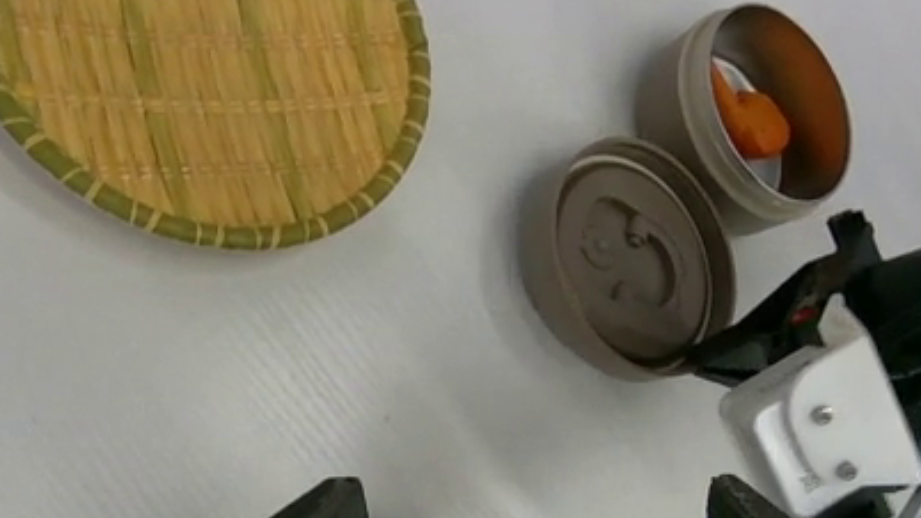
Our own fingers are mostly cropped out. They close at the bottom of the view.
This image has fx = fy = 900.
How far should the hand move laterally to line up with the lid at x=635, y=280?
Right 5.2 centimetres.

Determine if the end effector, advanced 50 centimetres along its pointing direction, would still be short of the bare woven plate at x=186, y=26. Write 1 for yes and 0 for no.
0

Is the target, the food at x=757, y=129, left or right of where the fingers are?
Right.

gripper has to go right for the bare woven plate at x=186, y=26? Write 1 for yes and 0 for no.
0

